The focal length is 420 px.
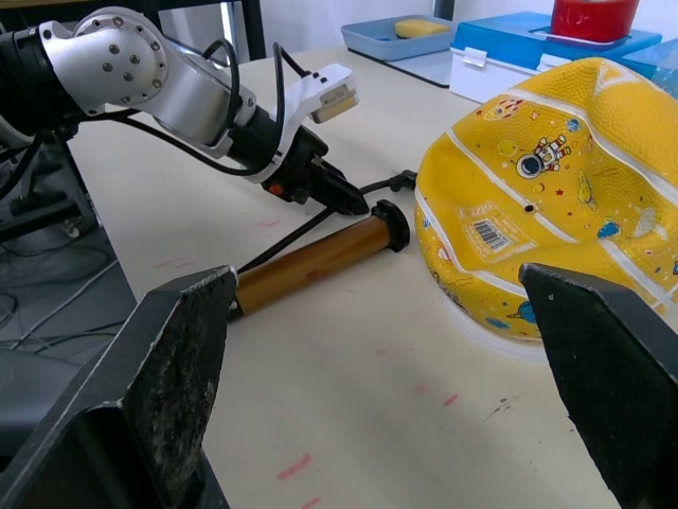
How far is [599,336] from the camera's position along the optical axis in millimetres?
72

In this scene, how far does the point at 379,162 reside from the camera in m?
0.47

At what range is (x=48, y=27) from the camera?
0.840 feet

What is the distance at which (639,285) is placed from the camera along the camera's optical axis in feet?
0.65

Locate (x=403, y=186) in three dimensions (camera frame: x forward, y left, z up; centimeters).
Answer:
(42.0, -6.4, 6.6)

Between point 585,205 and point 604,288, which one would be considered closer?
point 604,288

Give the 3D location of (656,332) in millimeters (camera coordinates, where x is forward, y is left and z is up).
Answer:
(64, -50, -12)

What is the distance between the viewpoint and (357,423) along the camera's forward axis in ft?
0.80

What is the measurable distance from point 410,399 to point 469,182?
0.499 feet

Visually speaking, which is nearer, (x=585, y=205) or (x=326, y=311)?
(x=585, y=205)

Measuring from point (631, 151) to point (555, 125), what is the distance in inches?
2.58

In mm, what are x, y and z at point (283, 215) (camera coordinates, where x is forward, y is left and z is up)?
(398, 53, 35)

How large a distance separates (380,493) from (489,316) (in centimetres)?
11.4

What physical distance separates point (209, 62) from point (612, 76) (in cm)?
26.0

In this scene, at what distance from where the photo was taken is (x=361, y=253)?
1.105ft

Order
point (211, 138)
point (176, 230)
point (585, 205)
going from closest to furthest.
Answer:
1. point (585, 205)
2. point (211, 138)
3. point (176, 230)

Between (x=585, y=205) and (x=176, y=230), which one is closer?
(x=585, y=205)

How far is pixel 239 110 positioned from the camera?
1.002ft

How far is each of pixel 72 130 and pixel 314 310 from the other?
0.22 meters

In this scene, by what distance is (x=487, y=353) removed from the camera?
0.28 meters

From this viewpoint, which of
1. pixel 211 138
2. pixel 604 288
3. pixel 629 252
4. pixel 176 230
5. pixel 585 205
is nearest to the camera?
pixel 604 288

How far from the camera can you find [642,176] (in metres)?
0.20

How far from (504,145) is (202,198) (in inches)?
11.40
